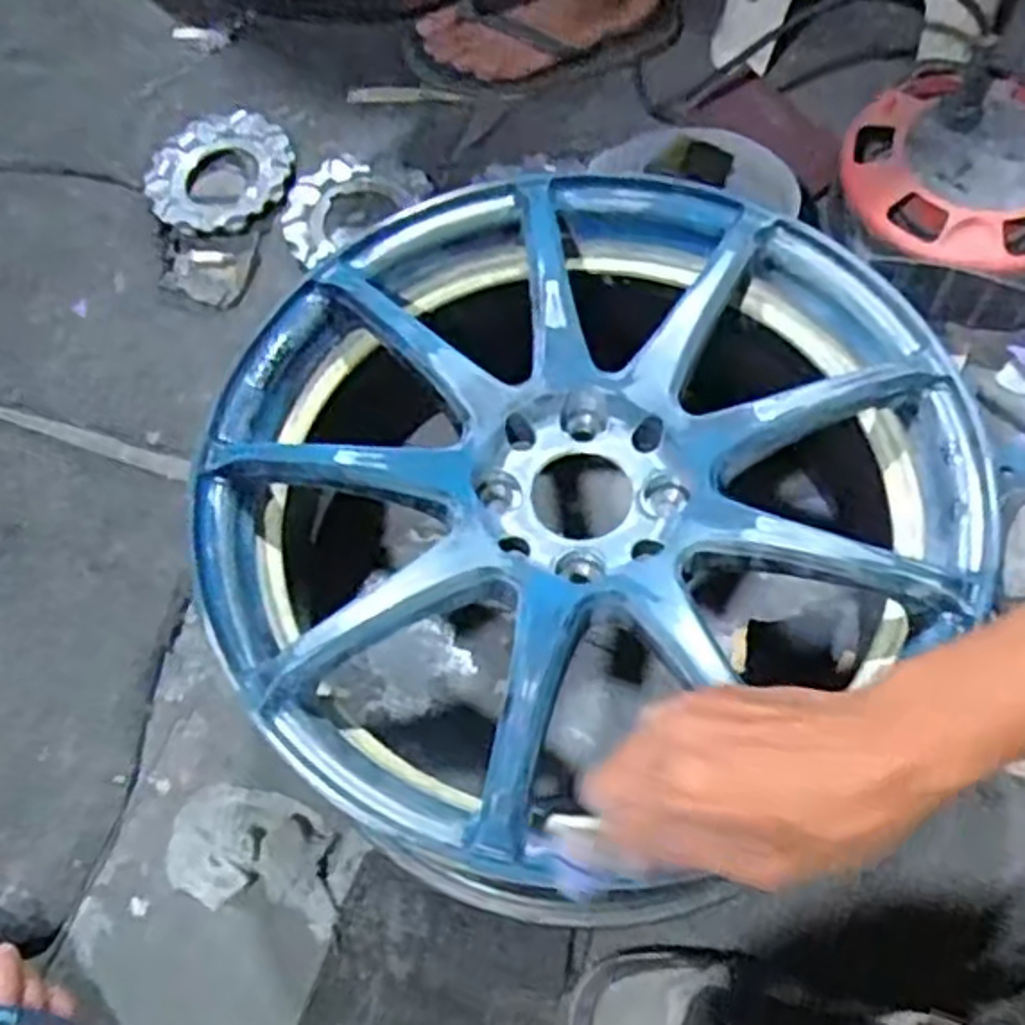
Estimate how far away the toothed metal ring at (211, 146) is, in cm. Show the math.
Endpoints: (144, 175), (293, 175)
Actual size ≈ 13.7 cm
Size in the image = 293 − 144 = 149 px
Focal length ≈ 1000 px
Depth = focal length × actual size / size in the image = 1000 × 13.7 / 149 = 91.9 cm
